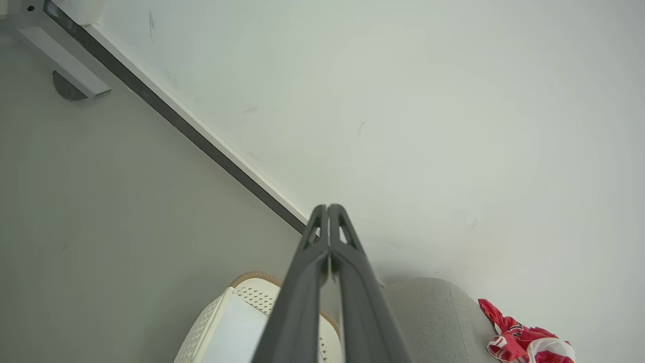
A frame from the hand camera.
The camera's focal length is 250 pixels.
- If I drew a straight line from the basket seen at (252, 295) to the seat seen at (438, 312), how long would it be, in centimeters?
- Looks like 44.6 cm.
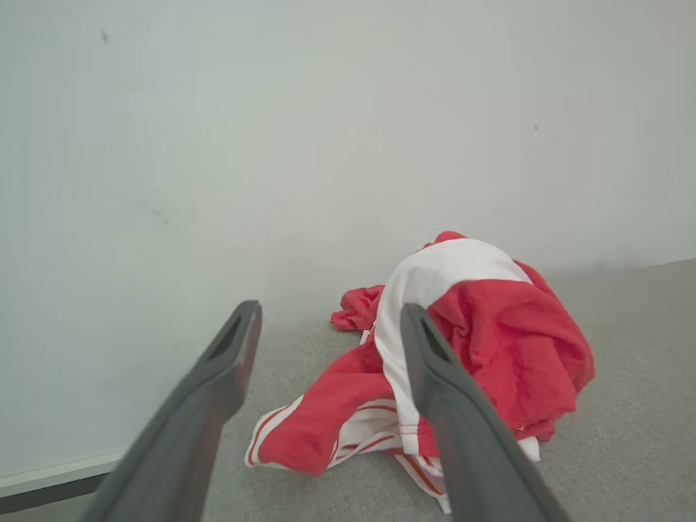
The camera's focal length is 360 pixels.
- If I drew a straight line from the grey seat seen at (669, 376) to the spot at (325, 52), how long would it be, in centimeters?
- Looks like 44.5 cm.
